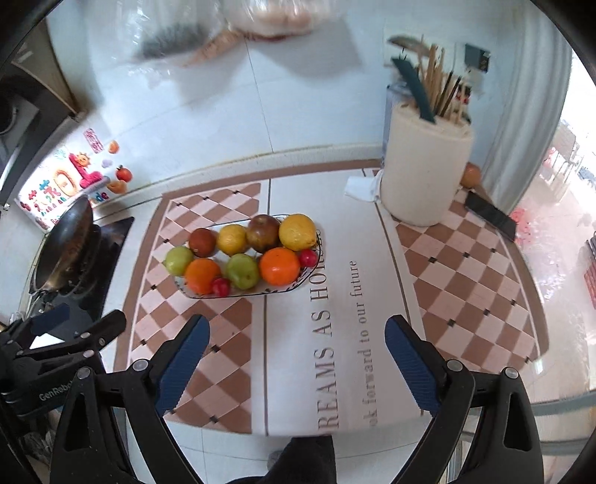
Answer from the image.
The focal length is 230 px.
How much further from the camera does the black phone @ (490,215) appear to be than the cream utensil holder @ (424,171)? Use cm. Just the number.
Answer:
7.5
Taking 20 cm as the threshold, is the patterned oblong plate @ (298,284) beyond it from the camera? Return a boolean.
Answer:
true
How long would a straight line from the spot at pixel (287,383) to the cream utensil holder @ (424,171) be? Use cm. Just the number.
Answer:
38.8
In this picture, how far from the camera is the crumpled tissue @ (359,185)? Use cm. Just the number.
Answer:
47.3
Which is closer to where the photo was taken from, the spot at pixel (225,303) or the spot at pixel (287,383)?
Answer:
spot at pixel (287,383)
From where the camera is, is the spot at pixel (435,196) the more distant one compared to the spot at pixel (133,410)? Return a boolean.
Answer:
true
